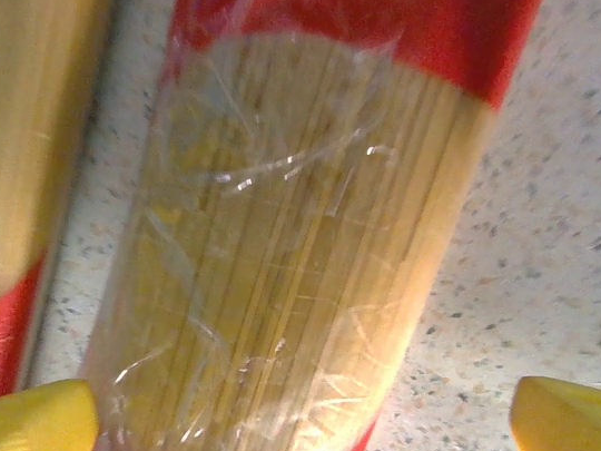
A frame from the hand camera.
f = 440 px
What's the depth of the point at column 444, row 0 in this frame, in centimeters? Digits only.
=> 8.7
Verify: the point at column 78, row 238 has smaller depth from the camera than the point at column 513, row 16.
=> No
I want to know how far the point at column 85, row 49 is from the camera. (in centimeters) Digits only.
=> 11.5
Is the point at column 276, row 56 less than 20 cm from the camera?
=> Yes
